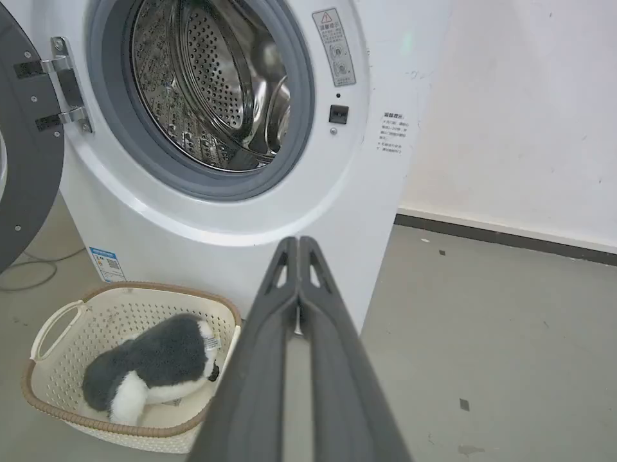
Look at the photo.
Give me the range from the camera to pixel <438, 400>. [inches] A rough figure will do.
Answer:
It's roughly 23 inches from the lens.
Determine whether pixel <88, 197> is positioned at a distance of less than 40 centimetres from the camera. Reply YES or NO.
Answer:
NO.
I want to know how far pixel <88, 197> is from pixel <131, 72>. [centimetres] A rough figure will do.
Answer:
About 24 centimetres.
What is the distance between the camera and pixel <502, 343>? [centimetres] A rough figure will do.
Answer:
I'd say 70 centimetres.
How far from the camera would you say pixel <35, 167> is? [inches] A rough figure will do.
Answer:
Pixel <35, 167> sits about 17 inches away.
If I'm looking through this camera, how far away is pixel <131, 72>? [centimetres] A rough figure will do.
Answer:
It's roughly 48 centimetres from the lens.
